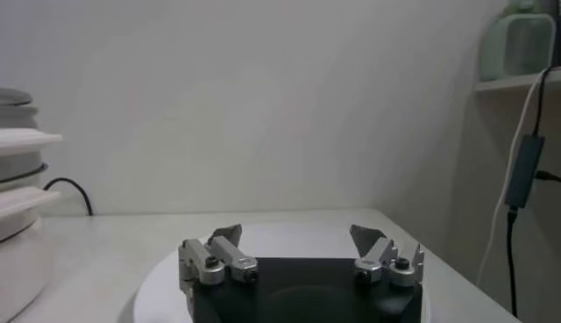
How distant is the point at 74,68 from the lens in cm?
57.2

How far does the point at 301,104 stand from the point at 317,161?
130mm

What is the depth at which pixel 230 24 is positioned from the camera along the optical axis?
22.36 inches

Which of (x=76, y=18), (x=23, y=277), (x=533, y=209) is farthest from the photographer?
(x=533, y=209)

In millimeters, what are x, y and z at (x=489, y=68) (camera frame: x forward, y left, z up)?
(594, -430, 196)

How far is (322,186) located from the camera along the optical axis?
63.9 centimetres

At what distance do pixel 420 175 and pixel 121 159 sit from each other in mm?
656

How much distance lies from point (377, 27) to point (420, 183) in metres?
0.352

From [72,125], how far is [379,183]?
667 millimetres

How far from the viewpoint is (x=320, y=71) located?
1.952 ft

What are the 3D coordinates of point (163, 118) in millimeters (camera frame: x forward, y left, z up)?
(595, 250, 93)

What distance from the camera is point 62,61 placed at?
0.569 meters

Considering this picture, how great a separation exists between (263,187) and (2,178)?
425mm

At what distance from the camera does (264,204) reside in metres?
0.635

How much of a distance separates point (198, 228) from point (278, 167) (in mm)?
205

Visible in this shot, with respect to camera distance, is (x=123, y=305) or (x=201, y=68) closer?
(x=123, y=305)

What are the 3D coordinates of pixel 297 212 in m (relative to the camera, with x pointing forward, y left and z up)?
(0.632, -0.030, -0.110)

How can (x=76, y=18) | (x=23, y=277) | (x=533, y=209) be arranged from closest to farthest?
(x=23, y=277)
(x=76, y=18)
(x=533, y=209)

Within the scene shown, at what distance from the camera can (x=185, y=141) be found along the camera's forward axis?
0.603m

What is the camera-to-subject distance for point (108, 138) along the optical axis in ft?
1.945

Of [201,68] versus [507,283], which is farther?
[507,283]

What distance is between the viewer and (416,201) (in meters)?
0.662
